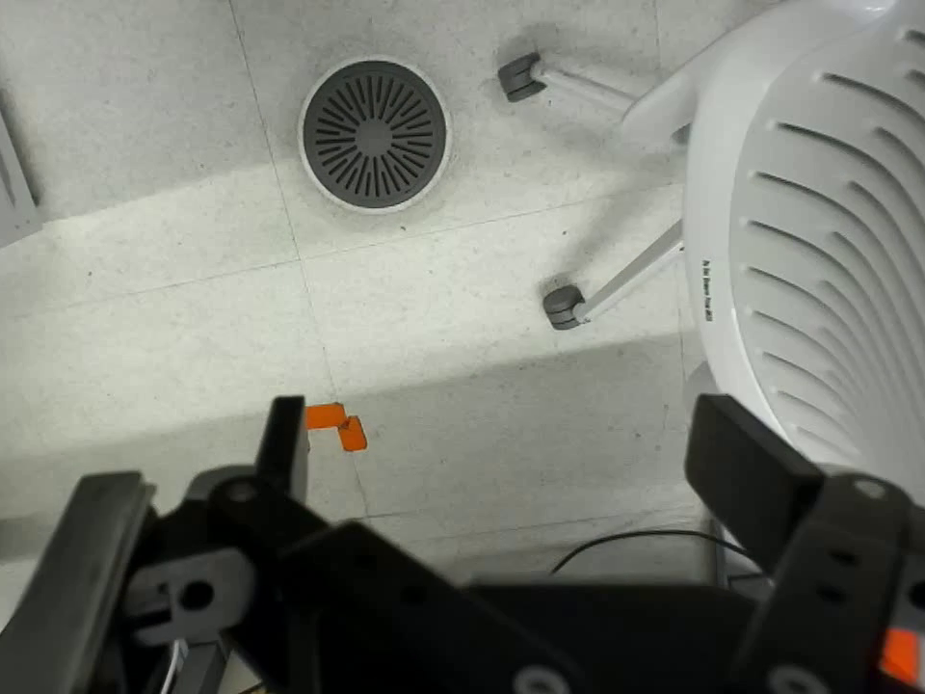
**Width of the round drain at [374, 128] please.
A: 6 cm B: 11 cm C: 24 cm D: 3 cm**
C

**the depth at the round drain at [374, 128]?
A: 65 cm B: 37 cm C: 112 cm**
C

